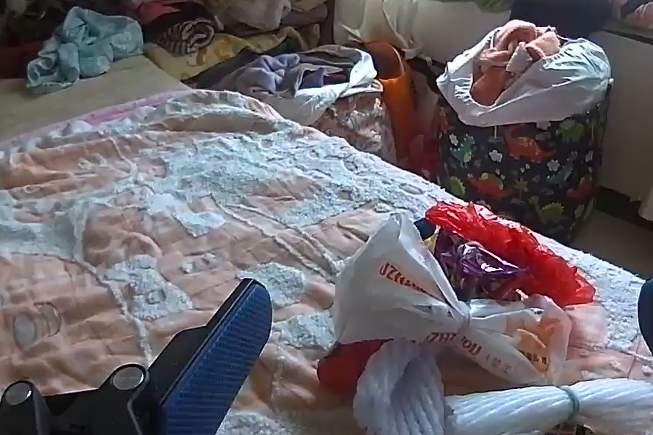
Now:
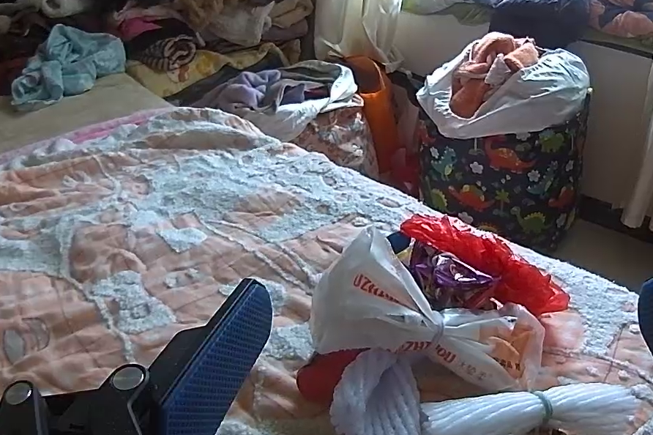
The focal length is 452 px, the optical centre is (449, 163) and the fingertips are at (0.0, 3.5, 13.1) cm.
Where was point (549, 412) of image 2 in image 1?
[575, 408]
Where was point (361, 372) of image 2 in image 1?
[385, 363]
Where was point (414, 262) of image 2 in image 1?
[439, 250]
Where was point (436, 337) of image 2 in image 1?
[462, 329]
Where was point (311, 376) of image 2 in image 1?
[332, 367]
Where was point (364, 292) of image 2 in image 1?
[390, 281]
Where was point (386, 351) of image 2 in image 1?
[411, 342]
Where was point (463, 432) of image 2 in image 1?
[488, 427]
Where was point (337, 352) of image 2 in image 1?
[360, 342]
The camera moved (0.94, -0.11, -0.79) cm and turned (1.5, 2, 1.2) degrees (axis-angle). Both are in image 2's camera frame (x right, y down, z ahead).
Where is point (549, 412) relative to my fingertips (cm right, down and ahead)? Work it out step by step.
Match in image 1: (575, 408)
Lens distortion: too large to triangulate
Depth by eye ≈ 23.0 cm
Right of the camera ≈ 5.9 cm
Down from the camera ≈ 14.5 cm
Offset = (right, down, depth) - fingertips = (5.9, 14.5, 23.0) - (0.0, 3.5, 13.1) = (5.9, 11.0, 9.9) cm
Between the fingers? no
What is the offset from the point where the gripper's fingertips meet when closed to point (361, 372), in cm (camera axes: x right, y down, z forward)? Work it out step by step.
Match in image 1: (385, 363)
Lens distortion: too large to triangulate
Depth by eye ≈ 23.9 cm
Right of the camera ≈ -5.1 cm
Down from the camera ≈ 12.1 cm
Offset = (right, down, depth) - fingertips = (-5.1, 12.1, 23.9) - (0.0, 3.5, 13.1) = (-5.1, 8.6, 10.8) cm
Between the fingers? no
